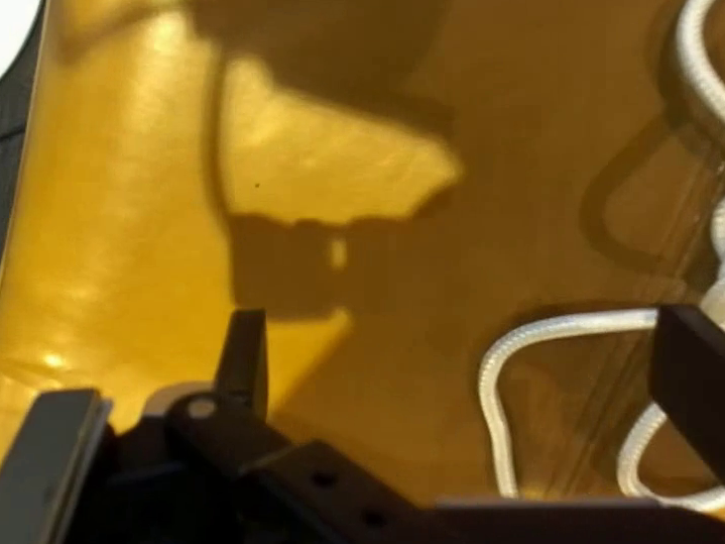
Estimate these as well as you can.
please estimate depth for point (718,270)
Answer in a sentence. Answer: It's about 9.0 inches away.
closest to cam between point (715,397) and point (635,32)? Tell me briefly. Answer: point (715,397)
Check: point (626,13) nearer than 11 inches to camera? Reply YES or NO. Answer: YES
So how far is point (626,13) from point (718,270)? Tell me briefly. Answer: roughly 3.2 inches
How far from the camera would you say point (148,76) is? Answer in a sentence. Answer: Its depth is about 9.2 inches.
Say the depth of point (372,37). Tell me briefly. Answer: Estimated at 8.9 inches.
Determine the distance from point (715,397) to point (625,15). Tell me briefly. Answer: Roughly 4.9 inches in a straight line.
